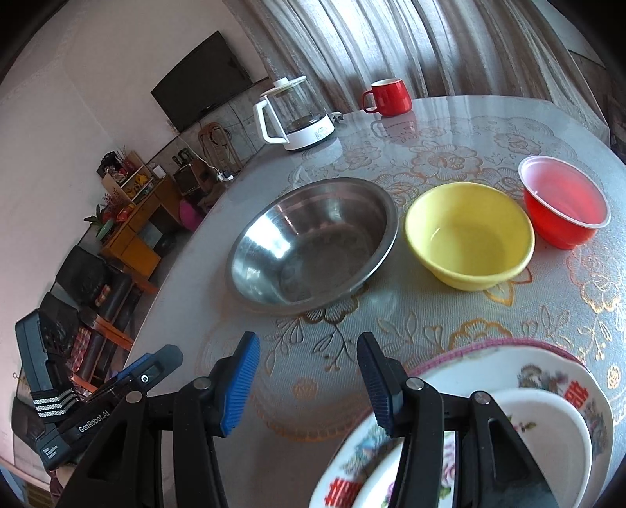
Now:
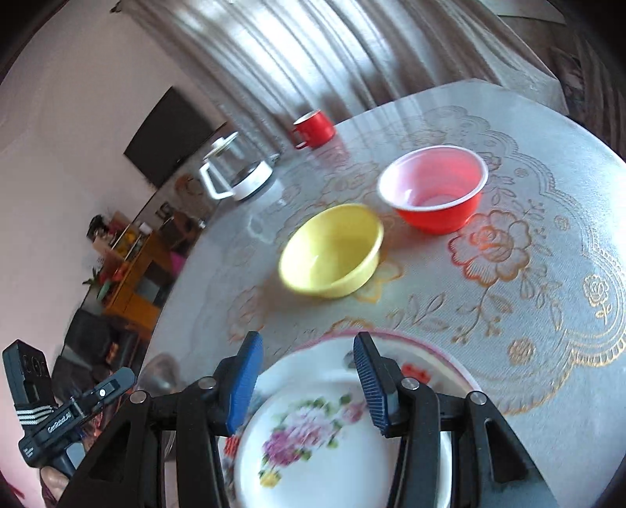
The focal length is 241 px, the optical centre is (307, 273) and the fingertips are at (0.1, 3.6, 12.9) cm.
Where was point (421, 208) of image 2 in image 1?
[566, 218]
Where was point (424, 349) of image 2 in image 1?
[584, 365]
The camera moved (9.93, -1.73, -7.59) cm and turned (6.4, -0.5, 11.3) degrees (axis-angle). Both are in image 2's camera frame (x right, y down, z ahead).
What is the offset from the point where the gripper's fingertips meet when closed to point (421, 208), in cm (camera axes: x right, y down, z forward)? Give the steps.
In image 1: (566, 218)
Lens distortion: too large to triangulate
Depth ≈ 17.0 cm
Right of the camera ≈ 9.0 cm
Down from the camera ≈ -5.1 cm
From the fingertips = (right, down, depth) − fingertips = (9.0, -5.1, 17.0) − (0.1, 3.6, 12.9) = (8.9, -8.7, 4.1) cm
Between the fingers? no
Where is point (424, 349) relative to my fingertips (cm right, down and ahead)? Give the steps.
In image 1: (584, 365)
Lens distortion: too large to triangulate
Depth ≈ 12.4 cm
Right of the camera ≈ 6.8 cm
Down from the camera ≈ 4.5 cm
From the fingertips = (right, down, depth) − fingertips = (6.8, 4.5, 12.4) − (0.1, 3.6, 12.9) = (6.7, 0.9, -0.5) cm
Between the fingers? no
